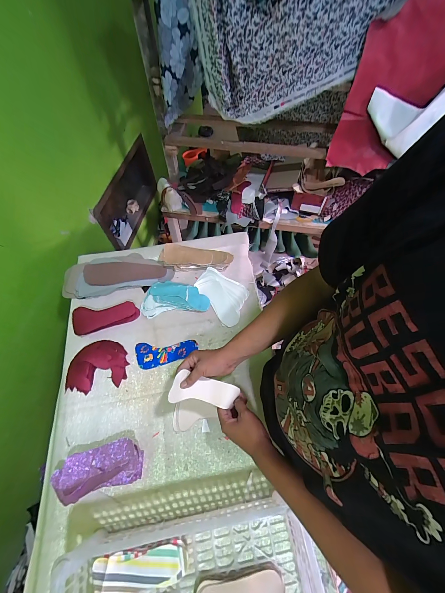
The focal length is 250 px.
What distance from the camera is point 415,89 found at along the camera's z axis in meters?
0.74

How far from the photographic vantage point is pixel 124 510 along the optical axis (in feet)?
1.84

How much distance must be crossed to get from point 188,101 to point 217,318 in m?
0.74

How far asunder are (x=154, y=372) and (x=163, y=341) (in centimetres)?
9.5

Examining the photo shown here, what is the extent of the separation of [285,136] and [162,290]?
3.045 ft

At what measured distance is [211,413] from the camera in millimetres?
647

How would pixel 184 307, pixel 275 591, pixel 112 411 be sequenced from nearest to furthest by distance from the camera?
pixel 275 591
pixel 112 411
pixel 184 307

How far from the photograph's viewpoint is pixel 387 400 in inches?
8.85

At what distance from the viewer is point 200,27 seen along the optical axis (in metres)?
0.69

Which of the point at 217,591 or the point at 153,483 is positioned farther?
the point at 153,483

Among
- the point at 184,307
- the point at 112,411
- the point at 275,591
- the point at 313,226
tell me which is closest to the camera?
the point at 275,591

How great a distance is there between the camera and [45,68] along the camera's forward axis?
849mm

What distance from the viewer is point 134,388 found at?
27.05 inches

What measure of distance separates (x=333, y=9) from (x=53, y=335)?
138.1 cm

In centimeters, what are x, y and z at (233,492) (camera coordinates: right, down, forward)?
(2.5, 45.1, 57.4)

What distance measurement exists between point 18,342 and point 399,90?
149.5 centimetres

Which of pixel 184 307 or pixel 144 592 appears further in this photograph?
pixel 184 307

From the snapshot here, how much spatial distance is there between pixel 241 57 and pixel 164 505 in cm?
117.4

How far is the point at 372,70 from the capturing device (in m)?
0.69

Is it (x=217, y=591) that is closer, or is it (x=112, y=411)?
(x=217, y=591)

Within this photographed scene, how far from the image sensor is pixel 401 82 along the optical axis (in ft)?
2.38

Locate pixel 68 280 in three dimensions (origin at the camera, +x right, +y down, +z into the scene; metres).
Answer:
(-0.499, -0.052, 0.812)

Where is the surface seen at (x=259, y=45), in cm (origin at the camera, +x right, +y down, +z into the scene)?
(10.1, -68.4, 68.0)
